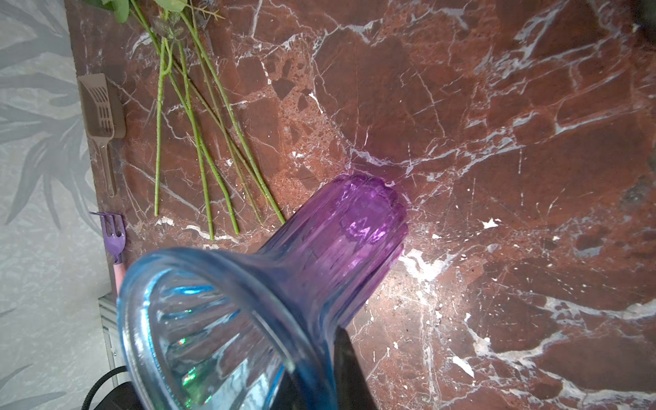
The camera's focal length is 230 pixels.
ok so the spot at (133, 202) and the spot at (317, 378), which one is further away from the camera in this shot -> spot at (133, 202)
How much deeper does the spot at (551, 68) sit in the image than the spot at (303, 349), in cm? -> 12
Measure the spot at (44, 91) to the spot at (303, 349), straight line. (in cm) -> 71
which is deeper the spot at (44, 91) or the spot at (462, 280) -> spot at (44, 91)
distance from camera to the spot at (558, 291), in cm? -> 22
Kindly provide the distance between the spot at (462, 280) and the spot at (551, 68). (in cm) -> 20
